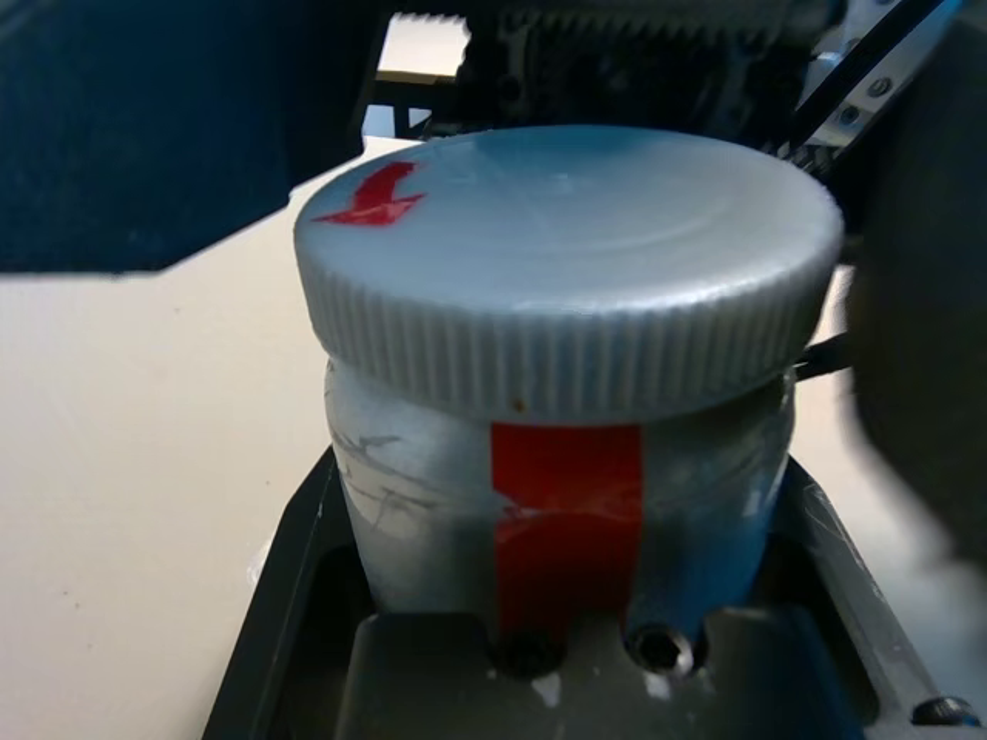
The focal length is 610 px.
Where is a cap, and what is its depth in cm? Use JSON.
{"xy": [557, 273], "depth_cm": 5.5}
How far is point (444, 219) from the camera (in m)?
0.07
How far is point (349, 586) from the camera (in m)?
0.09
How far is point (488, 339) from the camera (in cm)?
5.4
